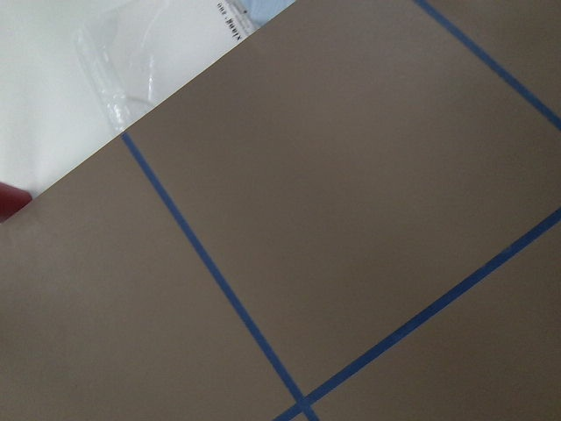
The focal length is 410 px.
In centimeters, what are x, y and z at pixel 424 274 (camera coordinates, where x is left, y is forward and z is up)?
(-14.7, 41.7, -6.3)

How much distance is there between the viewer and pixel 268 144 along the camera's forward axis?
0.479 m

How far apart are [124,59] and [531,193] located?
52.0 cm

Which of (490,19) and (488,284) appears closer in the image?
(488,284)

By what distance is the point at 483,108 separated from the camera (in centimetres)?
44.3

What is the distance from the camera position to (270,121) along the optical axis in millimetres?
484

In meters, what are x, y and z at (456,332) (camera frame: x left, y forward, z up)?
(-0.172, 0.401, -0.118)

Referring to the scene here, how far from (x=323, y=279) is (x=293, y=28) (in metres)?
0.309

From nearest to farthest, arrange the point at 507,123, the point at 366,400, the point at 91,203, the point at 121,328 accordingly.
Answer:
the point at 366,400 < the point at 507,123 < the point at 121,328 < the point at 91,203

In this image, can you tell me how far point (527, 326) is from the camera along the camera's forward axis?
0.390m

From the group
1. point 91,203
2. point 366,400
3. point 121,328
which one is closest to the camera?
point 366,400

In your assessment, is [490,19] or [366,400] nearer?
[366,400]

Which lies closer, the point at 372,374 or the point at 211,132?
the point at 372,374

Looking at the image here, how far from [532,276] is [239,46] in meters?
0.420

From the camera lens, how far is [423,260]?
420 millimetres

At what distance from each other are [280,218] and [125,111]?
0.254 meters

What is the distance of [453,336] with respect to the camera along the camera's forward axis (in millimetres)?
401

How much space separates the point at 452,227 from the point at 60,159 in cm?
48.7

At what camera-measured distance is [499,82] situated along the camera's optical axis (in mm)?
446

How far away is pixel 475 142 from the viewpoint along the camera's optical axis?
43.6 cm

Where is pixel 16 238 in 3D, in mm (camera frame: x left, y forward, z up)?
(325, 498, -31)

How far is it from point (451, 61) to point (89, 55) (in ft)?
1.570

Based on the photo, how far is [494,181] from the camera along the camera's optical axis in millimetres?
424
